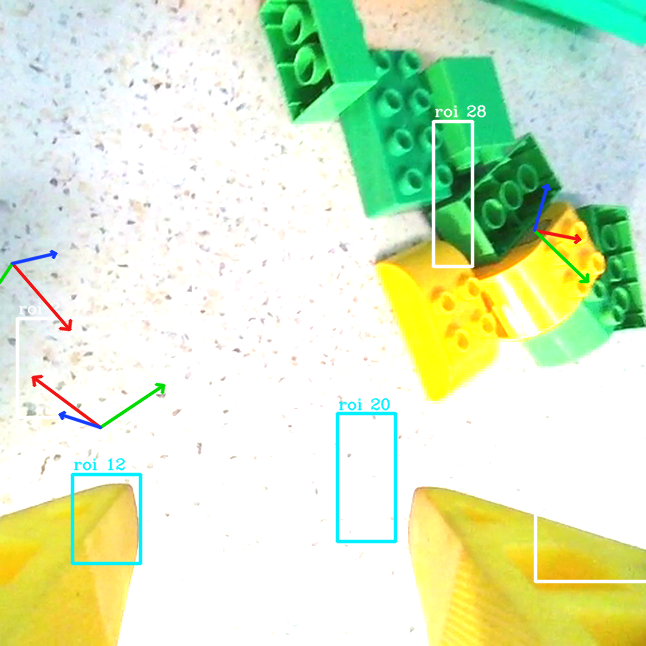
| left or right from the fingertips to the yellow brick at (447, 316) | right |
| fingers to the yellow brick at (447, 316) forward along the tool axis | 119 millimetres |
